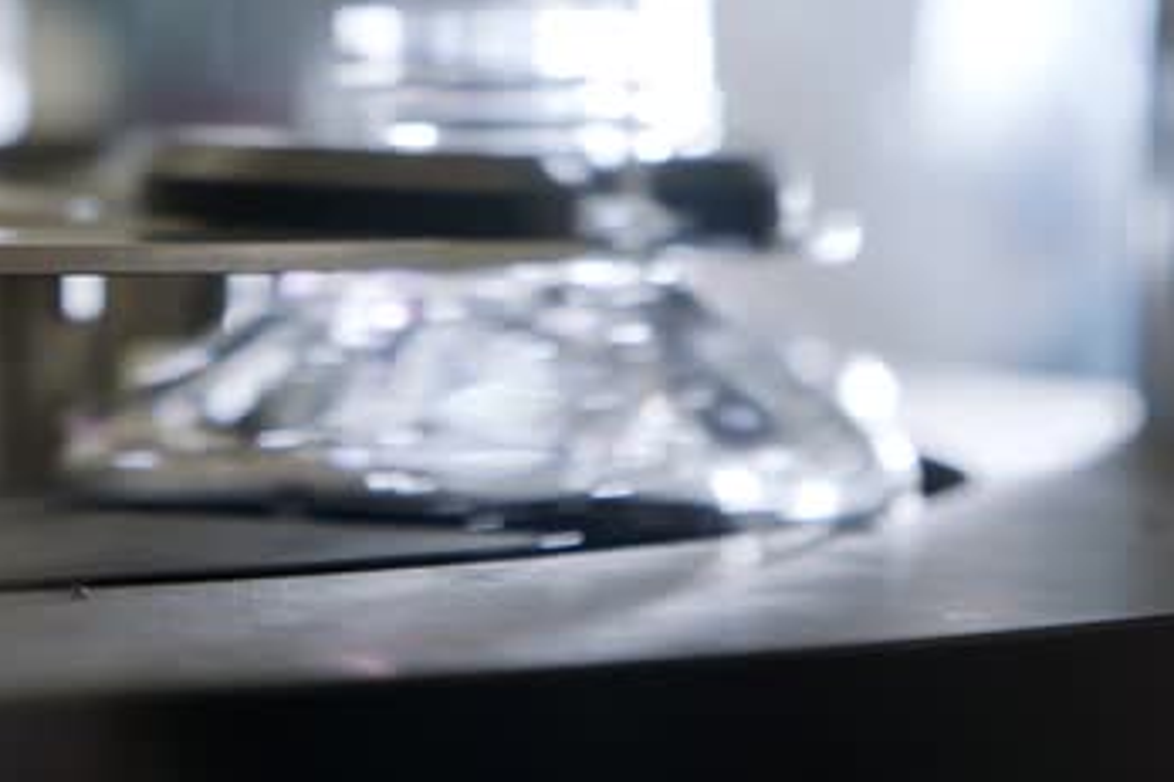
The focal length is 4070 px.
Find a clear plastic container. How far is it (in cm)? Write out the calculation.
Pixel: (512, 336)
Edge pixels: (79, 479), (715, 140)
Size in pixels = sqrt((715 - 79)**2 + (479 - 140)**2) = 721 px
Real size ~ 8.8 cm
Distance from the camera = focal length * real size / size in pixels = 4070 * 8.8 / 721 = 49.7 cm
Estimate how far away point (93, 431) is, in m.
0.510
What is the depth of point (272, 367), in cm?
49.7
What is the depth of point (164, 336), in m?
0.507
